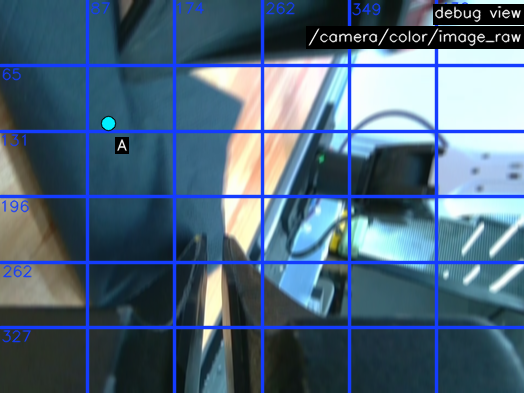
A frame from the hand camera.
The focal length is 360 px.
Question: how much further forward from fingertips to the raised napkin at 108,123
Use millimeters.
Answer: Roughly 14 millimetres.

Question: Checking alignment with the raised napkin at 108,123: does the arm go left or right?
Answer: Pretty sure it's left.

